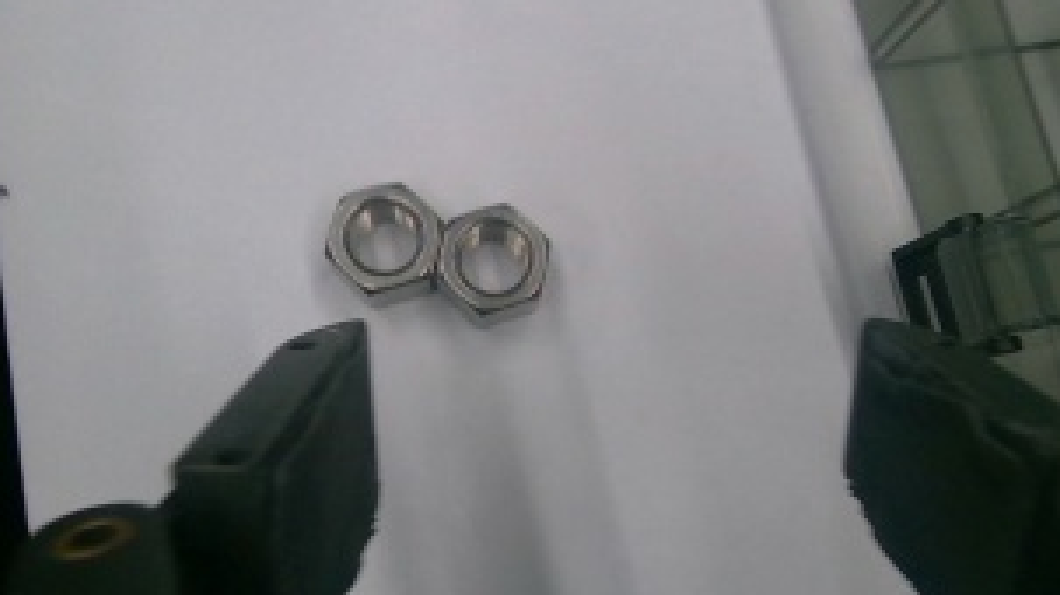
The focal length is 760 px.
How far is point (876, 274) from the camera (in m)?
0.166
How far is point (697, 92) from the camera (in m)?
0.170
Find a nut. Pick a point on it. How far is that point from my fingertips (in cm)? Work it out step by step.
Where the fingertips would meet: at (604, 366), depth: about 11.2 cm
Nut: at (383, 243), depth: about 15.6 cm
Forward = object depth - fingertip depth = 15.6 - 11.2 = 4.4 cm
Right of the fingertips: about -4.2 cm
Down from the fingertips: about -2.3 cm
Total distance = sqrt(forward^2 + right^2 + down^2) = sqrt(4.4^2 + (-4.2)^2 + (-2.3)^2) = 6.5 cm
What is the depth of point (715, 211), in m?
0.165
